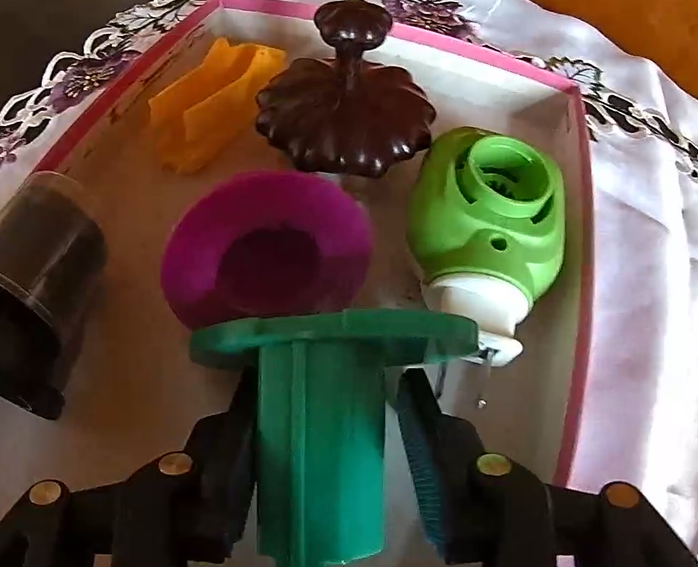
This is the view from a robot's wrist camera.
is the camera less than 0.04 m away from the black cup at (12, 293)
True or false?
false
Which of these is closer to the viewer: the dark brown lid at (344, 113) or the purple funnel at (268, 250)?
the purple funnel
Given the pink tray at (578, 307) and the spot at (248, 420), return the one closer to the camera.
the spot at (248, 420)
Is the spot at (335, 458) set back farther from the camera than the spot at (584, 448)? True or false?
false
Depth to the green spool at (322, 430), please. In meters, please.
around 0.089 m
Which of the spot at (606, 405) or the spot at (540, 29) is the shorter distance from the camera?
the spot at (606, 405)
I'm trying to figure out if the spot at (275, 436) or the spot at (46, 173) is closer to the camera. Which?
the spot at (275, 436)
